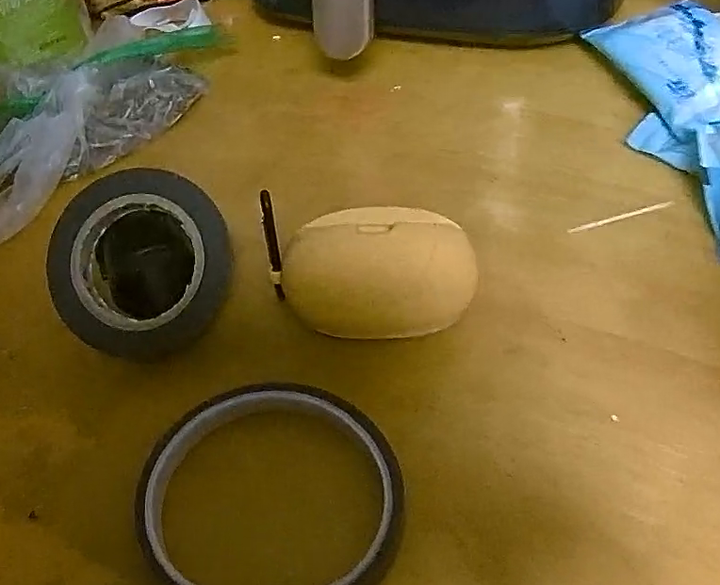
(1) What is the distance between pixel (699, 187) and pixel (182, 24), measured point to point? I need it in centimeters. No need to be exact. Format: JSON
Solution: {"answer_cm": 36}
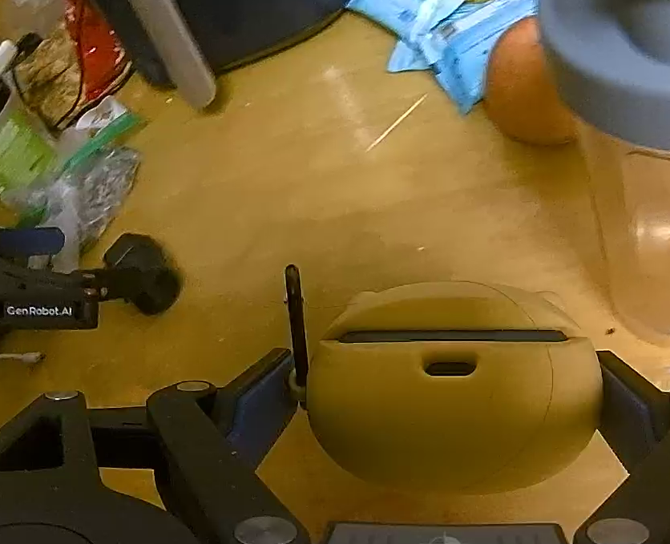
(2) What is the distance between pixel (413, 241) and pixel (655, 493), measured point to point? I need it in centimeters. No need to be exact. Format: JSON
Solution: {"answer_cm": 30}
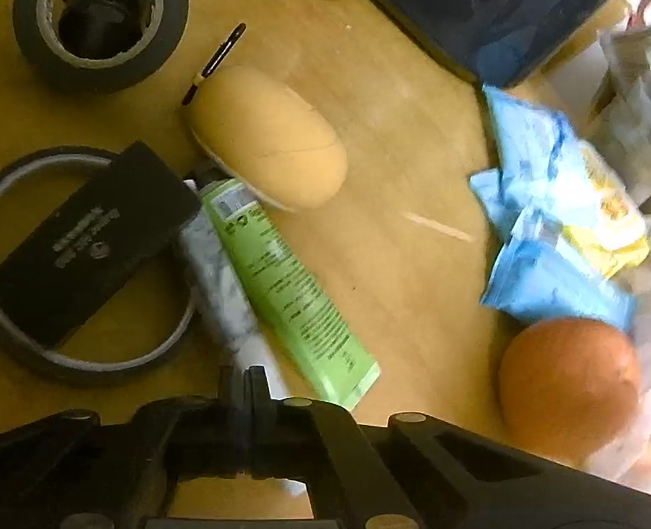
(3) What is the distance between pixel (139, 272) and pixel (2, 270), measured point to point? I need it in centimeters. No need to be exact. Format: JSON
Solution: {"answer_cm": 5}
